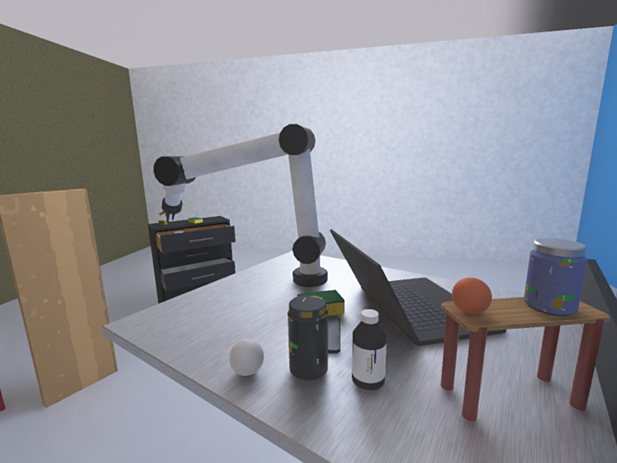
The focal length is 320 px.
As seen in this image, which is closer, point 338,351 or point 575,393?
point 575,393

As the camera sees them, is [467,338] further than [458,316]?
Yes

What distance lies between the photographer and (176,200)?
1.09 metres

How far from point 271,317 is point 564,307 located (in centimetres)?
61.5

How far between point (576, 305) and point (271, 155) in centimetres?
80.3

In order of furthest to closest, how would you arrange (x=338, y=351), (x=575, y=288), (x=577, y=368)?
(x=338, y=351) → (x=577, y=368) → (x=575, y=288)

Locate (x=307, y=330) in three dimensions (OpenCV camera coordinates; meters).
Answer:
(-0.002, 0.177, 0.574)

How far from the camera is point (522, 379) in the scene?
596mm

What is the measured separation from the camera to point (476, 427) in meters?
0.49

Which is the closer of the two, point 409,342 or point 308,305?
point 308,305

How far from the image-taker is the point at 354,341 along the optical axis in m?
0.58

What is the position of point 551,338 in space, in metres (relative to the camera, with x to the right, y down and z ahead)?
(0.431, 0.190, 0.571)

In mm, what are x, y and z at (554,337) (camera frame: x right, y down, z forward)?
(435, 188, 569)

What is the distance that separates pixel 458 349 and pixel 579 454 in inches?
10.20

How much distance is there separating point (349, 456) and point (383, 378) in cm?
16.4

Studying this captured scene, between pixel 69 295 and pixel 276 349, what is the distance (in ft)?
5.25

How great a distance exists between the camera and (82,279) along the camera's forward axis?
5.839 feet

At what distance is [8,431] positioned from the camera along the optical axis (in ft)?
5.12

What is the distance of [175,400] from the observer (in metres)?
1.74

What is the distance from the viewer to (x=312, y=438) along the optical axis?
479 mm

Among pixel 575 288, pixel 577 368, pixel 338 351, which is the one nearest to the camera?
pixel 575 288

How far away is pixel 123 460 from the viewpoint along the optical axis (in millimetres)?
1402

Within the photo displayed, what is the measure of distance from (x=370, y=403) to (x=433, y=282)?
0.58 metres
